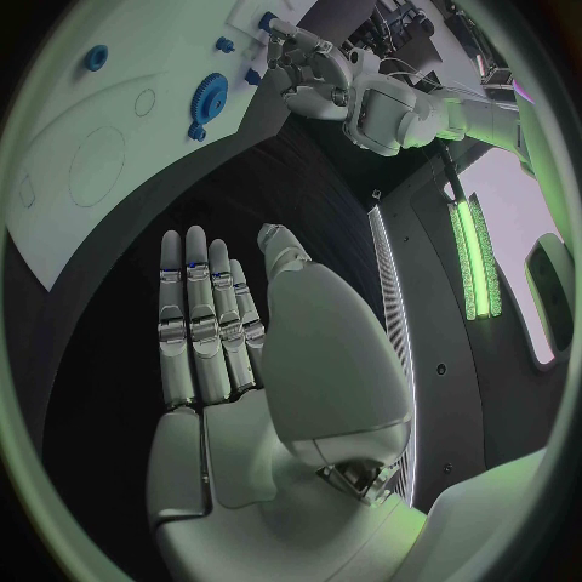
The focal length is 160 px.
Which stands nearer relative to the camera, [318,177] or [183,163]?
[183,163]

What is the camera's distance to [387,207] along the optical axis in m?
2.235

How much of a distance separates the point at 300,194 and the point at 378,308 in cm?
111.2

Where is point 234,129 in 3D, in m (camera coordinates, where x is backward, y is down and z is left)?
(-0.276, -0.278, 0.112)

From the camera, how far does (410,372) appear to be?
1040 mm

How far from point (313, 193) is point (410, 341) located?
1362mm

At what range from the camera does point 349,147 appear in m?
2.062

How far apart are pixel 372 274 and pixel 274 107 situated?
1.607 m

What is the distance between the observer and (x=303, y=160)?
4.854 feet

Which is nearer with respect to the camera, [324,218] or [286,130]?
[324,218]

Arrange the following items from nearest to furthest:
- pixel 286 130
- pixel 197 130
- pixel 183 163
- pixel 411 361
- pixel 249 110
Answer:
pixel 197 130 → pixel 183 163 → pixel 249 110 → pixel 411 361 → pixel 286 130

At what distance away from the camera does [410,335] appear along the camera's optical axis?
1211mm

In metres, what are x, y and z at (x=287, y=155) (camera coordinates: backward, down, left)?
(-1.285, -0.973, -0.012)

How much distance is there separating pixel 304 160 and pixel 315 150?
0.693m

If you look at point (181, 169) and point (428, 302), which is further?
point (428, 302)

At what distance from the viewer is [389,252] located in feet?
6.054

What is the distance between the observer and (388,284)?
164.5cm

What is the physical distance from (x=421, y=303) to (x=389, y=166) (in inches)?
75.84

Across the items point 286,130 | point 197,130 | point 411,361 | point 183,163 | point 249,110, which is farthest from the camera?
point 286,130

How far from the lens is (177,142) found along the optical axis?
15.6cm

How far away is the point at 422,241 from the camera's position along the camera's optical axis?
1444 millimetres

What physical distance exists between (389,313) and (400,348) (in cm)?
34.2

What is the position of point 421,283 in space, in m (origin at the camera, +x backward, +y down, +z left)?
(-1.306, -0.060, -1.342)
